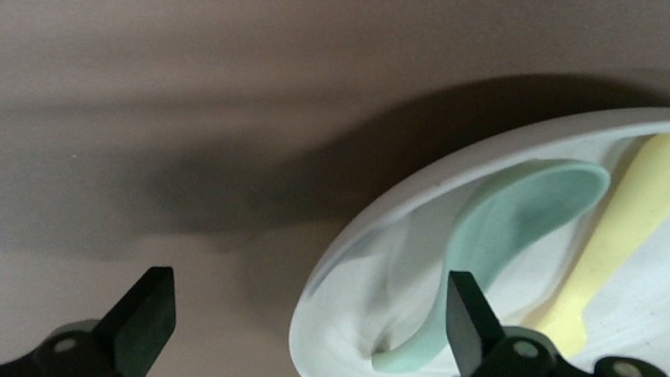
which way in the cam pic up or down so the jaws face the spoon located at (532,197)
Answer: Up.
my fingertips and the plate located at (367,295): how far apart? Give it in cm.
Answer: ~3.2 cm.
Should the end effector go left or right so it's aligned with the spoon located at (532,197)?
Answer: Right.
